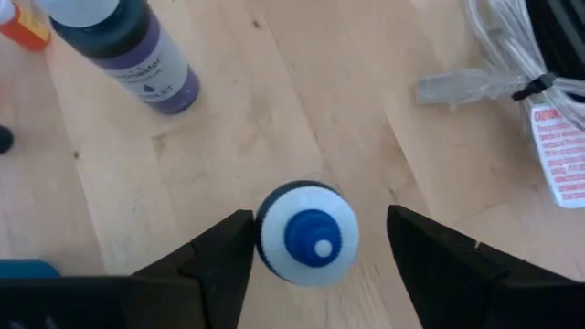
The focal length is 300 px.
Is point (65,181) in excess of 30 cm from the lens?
Nope.
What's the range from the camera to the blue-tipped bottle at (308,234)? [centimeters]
Approx. 7.8 cm.
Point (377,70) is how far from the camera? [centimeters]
Approx. 19.2 cm.
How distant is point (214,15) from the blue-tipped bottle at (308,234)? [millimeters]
Approx. 178 mm.
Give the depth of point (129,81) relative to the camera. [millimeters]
Approx. 138 mm.
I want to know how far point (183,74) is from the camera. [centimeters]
Approx. 16.0 cm.
